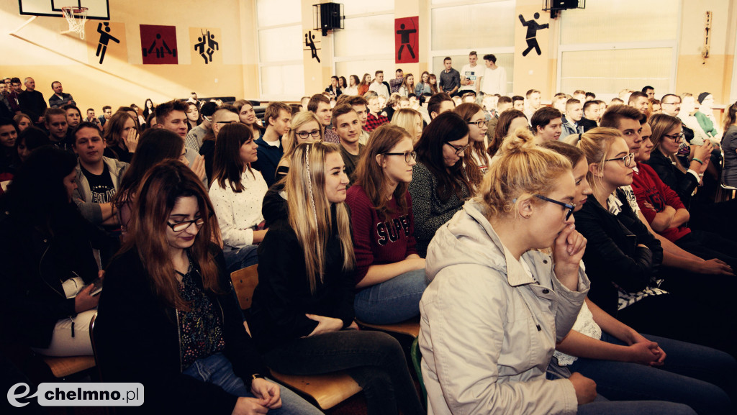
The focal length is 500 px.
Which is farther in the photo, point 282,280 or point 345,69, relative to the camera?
point 345,69

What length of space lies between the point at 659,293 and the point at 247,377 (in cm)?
180

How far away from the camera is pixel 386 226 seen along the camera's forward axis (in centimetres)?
227

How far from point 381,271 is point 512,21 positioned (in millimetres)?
9703

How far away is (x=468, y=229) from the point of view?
1323 millimetres

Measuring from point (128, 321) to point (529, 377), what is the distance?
112 cm

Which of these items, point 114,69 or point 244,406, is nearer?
point 244,406

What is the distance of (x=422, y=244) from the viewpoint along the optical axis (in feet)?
8.50

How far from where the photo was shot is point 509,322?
50.5 inches

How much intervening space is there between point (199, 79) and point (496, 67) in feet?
30.4

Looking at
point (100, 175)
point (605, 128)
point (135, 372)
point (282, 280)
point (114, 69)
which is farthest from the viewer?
point (114, 69)

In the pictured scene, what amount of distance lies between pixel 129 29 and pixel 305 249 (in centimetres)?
1434

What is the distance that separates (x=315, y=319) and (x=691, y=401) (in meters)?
1.27

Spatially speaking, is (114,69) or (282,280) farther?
(114,69)

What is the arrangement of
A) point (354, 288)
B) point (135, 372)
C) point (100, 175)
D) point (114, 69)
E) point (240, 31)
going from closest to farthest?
point (135, 372), point (354, 288), point (100, 175), point (114, 69), point (240, 31)

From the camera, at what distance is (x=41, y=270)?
1.92m

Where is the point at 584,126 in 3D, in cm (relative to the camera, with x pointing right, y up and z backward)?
(265, 100, -613)

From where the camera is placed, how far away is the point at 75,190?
321 cm

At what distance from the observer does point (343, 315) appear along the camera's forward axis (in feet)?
6.26

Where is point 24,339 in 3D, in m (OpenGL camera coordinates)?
(-1.25, -0.48, -1.81)

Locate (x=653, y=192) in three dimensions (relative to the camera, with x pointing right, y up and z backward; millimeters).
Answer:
(1768, 94, -3094)

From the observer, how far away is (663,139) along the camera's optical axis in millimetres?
3697

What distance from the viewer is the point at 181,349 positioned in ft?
5.00
